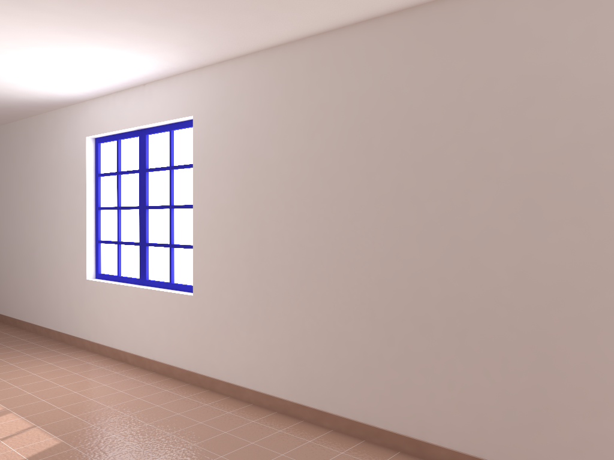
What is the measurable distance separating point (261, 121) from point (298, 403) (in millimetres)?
1936

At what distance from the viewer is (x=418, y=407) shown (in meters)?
2.95

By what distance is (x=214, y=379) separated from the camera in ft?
13.3

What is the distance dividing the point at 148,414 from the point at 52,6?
8.49ft

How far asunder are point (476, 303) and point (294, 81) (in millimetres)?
1845

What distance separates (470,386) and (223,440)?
1.47 m

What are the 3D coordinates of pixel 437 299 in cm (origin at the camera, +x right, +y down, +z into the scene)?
(70, 37, 287)

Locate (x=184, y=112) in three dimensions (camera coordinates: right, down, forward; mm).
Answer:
(-983, -949, 4283)

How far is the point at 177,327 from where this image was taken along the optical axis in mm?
4380

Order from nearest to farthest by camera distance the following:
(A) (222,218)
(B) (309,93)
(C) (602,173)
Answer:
1. (C) (602,173)
2. (B) (309,93)
3. (A) (222,218)

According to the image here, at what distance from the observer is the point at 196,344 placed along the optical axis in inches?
166

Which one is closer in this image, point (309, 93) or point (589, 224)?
point (589, 224)

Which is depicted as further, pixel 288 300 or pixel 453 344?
pixel 288 300

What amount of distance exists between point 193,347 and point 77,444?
126cm

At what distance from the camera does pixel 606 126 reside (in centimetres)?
234

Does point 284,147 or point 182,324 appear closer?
point 284,147

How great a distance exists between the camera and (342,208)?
129 inches

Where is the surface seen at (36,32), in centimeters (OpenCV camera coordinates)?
(-171, -125, 336)

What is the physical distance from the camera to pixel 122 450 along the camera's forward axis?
3022 mm

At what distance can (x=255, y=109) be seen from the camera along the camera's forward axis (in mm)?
3763

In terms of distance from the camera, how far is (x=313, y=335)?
344 centimetres

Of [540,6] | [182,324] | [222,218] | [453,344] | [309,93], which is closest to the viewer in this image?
[540,6]

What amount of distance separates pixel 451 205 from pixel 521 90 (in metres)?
0.65
